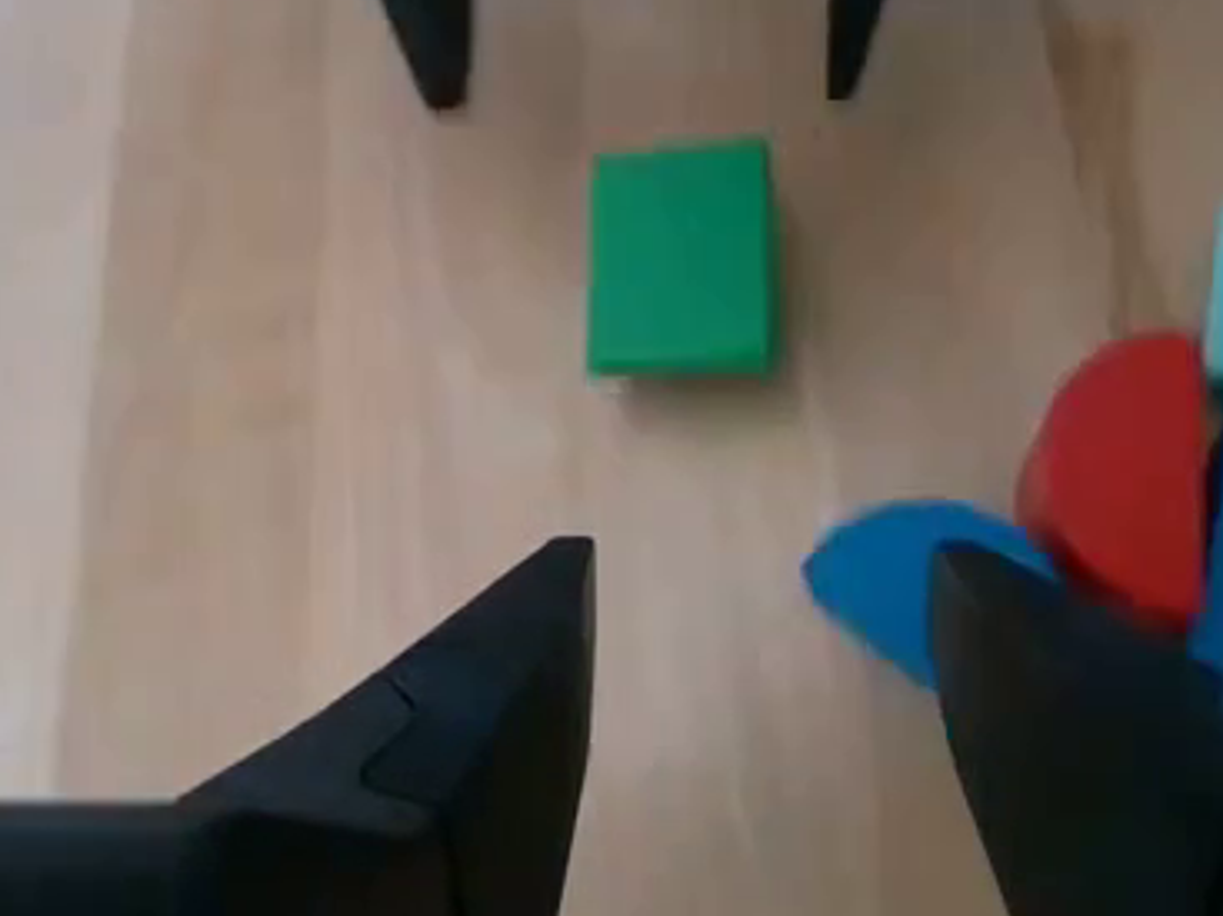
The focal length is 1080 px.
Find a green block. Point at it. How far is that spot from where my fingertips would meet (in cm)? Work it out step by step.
Where the fingertips would meet: at (762, 605), depth ≈ 11.0 cm
Green block: at (678, 228), depth ≈ 17.2 cm
Ahead = object depth - fingertip depth = 17.2 - 11.0 = 6.2 cm
Right of the fingertips ≈ -0.8 cm
Down from the fingertips ≈ -4.9 cm
Straight-line distance = √(ahead² + right² + down²) = √(6.2² + (-0.8)² + (-4.9)²) = 7.9 cm
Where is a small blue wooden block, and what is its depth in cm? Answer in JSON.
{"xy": [864, 571], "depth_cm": 14.2}
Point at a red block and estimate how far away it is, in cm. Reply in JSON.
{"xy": [1108, 487], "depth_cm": 13.9}
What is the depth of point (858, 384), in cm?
18.0
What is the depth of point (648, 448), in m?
0.184
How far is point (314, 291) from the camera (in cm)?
20.6
